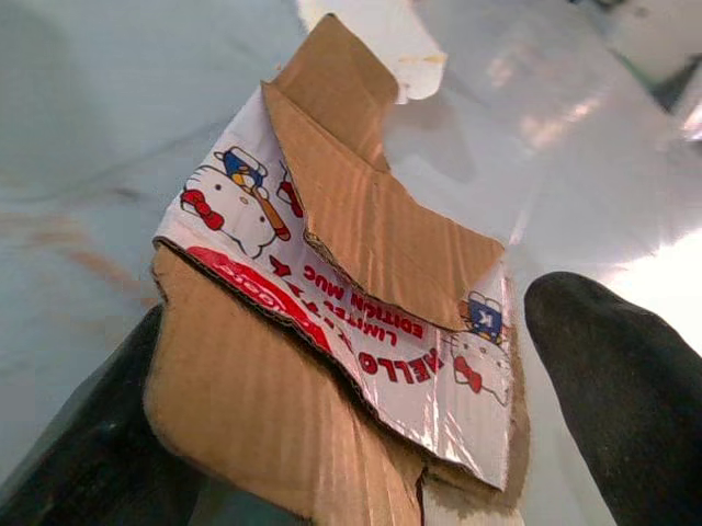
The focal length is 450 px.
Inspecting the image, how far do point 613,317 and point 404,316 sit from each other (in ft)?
0.161

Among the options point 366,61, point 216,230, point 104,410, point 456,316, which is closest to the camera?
point 104,410

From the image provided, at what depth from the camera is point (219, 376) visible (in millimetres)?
62

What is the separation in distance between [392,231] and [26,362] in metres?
0.093

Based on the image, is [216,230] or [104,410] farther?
[216,230]

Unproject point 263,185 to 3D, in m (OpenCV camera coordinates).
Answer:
(-0.020, -0.017, 0.108)

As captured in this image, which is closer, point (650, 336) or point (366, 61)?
point (650, 336)

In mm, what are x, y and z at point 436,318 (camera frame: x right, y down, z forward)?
(23, 16, 119)

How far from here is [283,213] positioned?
10.7 cm

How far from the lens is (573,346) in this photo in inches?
3.20

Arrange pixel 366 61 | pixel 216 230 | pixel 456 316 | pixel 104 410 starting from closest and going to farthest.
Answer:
1. pixel 104 410
2. pixel 216 230
3. pixel 456 316
4. pixel 366 61

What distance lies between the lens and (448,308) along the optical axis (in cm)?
12.4

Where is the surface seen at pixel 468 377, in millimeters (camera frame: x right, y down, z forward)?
(30, 30, 112)

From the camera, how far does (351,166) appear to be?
0.143 meters

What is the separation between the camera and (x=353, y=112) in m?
0.159

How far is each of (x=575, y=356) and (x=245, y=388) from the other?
0.058m

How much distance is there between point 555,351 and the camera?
3.41 inches

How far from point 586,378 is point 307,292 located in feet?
0.186

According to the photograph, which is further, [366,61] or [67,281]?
[366,61]

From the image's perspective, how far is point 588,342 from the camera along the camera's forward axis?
78mm

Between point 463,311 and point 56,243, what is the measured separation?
0.102 metres

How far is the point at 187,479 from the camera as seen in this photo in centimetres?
6.5

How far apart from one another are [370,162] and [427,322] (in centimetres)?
6.6
